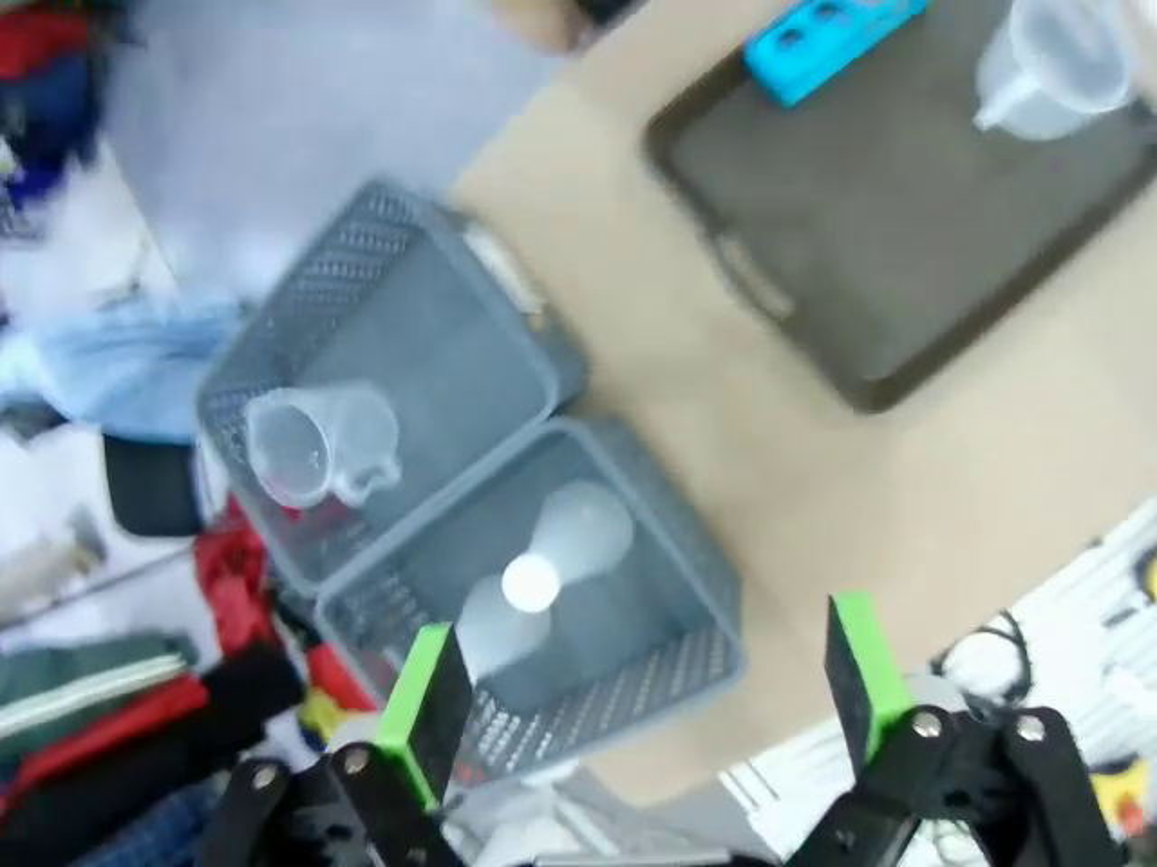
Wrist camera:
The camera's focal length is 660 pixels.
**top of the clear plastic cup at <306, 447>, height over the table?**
12.2 cm

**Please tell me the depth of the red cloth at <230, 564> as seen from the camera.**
160.2 cm

